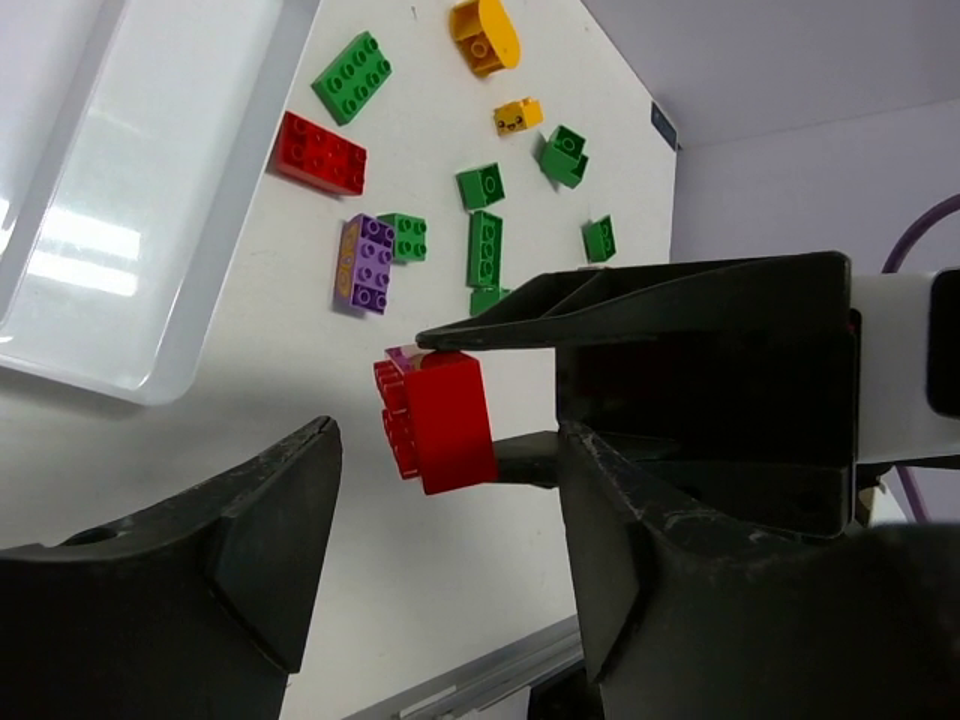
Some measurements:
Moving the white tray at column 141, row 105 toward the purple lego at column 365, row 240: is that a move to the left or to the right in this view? right
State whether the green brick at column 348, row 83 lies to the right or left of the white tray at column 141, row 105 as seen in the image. right
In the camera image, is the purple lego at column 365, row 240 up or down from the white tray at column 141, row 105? down
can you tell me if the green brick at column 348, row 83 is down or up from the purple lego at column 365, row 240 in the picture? up
